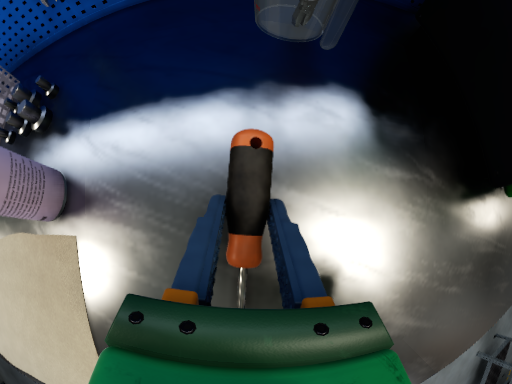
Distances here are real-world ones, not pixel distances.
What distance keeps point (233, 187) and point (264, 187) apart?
0.070 ft

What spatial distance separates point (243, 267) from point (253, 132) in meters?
0.095

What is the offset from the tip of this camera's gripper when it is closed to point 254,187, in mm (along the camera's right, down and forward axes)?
(6, -14, -20)

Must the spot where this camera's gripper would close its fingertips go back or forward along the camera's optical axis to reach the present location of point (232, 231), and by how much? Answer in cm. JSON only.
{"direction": "back", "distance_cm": 2.0}

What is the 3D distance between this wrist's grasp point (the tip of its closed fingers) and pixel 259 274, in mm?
67

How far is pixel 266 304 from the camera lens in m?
0.183

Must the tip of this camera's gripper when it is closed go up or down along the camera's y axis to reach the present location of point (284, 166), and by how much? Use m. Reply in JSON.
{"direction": "up", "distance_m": 0.036}

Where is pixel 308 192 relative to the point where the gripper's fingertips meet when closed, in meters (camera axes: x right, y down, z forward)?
(0.057, -0.011, 0.035)

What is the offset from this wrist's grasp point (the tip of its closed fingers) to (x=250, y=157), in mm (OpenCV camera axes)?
(3, -35, -19)

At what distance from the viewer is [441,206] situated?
206 millimetres

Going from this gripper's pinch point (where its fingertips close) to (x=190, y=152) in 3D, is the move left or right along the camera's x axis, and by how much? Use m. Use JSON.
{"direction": "left", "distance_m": 0.057}

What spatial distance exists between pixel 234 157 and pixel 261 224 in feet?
0.165

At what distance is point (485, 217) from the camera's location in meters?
0.206

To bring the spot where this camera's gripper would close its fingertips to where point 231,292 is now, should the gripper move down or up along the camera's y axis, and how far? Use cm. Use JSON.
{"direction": "down", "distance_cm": 8.0}

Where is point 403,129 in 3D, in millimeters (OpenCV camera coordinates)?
(184, -78, 221)

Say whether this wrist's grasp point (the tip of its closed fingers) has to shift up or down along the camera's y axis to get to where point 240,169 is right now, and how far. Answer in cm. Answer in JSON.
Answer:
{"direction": "up", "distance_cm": 2.7}

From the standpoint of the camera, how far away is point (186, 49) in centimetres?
23.0

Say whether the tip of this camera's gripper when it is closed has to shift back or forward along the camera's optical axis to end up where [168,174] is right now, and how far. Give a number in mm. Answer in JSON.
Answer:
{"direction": "forward", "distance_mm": 33}

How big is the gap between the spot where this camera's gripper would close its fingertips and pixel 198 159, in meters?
0.074

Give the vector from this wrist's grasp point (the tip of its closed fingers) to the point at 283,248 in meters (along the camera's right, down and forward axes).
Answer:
(0.021, 0.017, -0.061)
